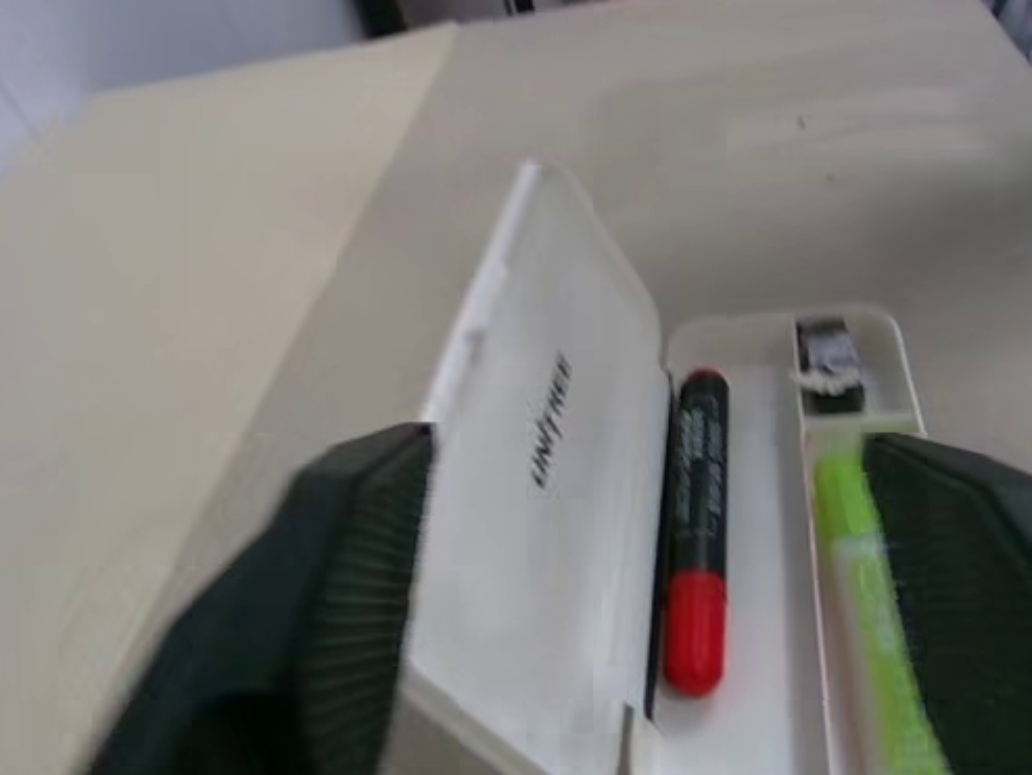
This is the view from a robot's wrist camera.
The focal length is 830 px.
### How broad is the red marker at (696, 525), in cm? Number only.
2

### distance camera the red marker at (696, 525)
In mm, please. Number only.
246

